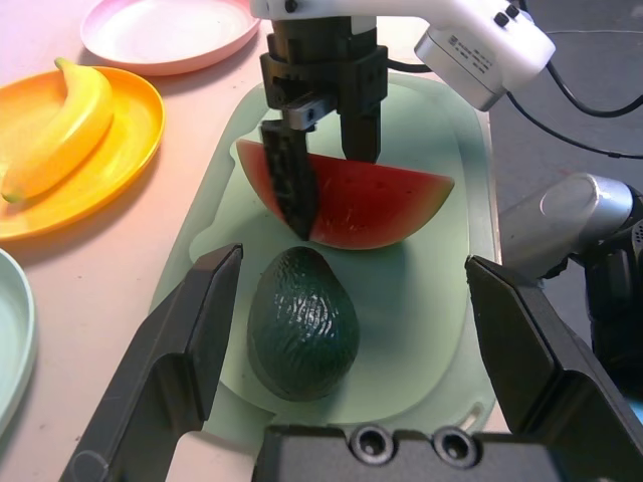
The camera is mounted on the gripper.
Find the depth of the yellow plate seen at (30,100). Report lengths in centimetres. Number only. 36.0
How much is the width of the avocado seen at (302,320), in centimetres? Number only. 5.0
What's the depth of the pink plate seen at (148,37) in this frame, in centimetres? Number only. 42.9
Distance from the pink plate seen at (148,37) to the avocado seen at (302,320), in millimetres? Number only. 408
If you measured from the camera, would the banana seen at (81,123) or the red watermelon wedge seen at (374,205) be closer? red watermelon wedge
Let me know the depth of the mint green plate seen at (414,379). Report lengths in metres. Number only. 0.205
